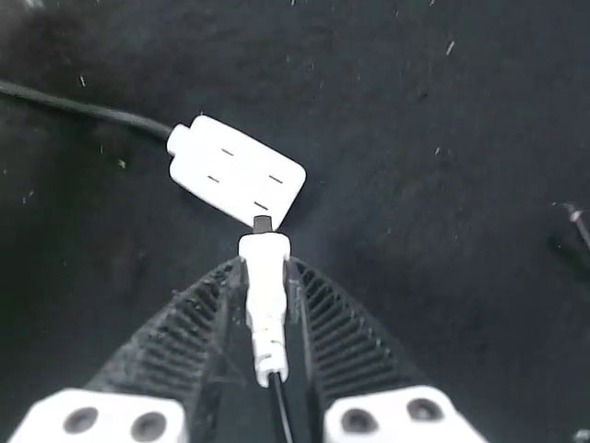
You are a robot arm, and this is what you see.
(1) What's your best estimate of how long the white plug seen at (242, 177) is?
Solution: ~56 millimetres
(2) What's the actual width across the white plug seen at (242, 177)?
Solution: ~30 millimetres
